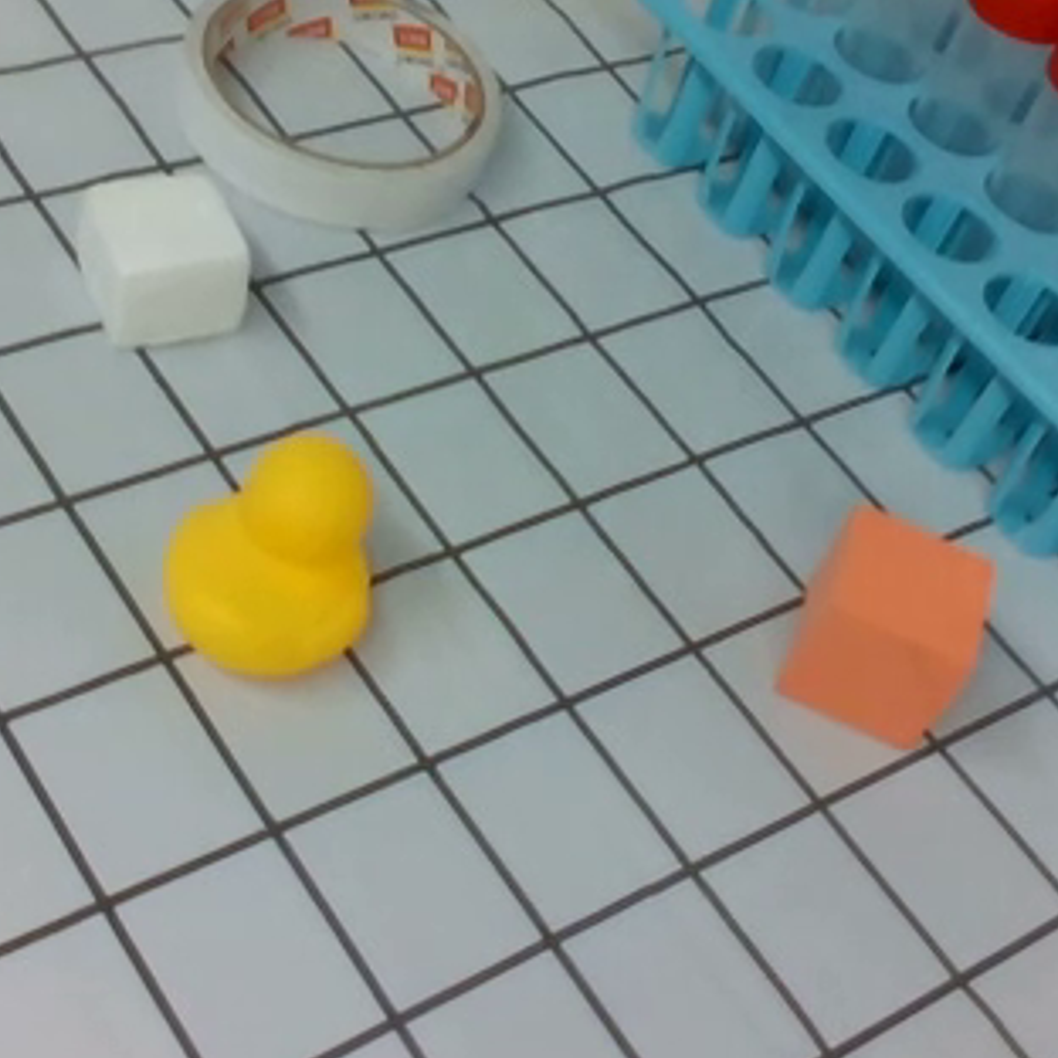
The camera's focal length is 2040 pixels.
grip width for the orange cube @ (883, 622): 4.0 cm
